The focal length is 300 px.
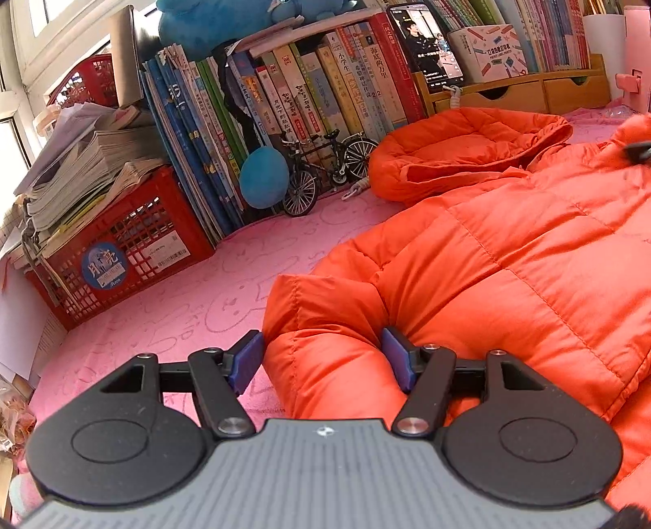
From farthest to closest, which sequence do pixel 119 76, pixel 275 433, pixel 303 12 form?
1. pixel 303 12
2. pixel 119 76
3. pixel 275 433

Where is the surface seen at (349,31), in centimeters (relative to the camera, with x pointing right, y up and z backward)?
(3.5, 32.8, -33.7)

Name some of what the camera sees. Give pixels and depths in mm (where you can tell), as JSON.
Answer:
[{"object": "blue plush", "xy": [263, 177], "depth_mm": 355}, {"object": "orange puffer jacket", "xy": [509, 252]}, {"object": "wooden drawer shelf", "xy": [509, 96], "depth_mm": 362}, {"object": "red crate", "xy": [122, 252], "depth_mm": 373}, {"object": "phone", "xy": [427, 44], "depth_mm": 349}, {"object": "pink cloth", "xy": [183, 309], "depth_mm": 296}]

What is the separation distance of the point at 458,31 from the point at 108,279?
2.178 ft

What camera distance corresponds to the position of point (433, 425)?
0.060 metres

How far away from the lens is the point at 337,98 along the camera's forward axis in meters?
0.392

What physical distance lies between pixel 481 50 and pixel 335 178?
30.9 cm

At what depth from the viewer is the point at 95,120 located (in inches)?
10.67

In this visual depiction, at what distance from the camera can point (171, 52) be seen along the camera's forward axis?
0.280 m

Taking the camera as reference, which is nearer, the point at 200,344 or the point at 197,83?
the point at 200,344

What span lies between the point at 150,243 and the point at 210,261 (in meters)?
0.099

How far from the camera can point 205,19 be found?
28.0cm

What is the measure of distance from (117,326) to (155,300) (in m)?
0.068

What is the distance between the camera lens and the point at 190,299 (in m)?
0.310

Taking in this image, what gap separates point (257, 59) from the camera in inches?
13.26

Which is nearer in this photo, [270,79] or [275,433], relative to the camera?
[275,433]

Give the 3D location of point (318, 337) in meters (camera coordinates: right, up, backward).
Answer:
(-0.003, -0.031, -0.125)

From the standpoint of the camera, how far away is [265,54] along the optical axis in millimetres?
337
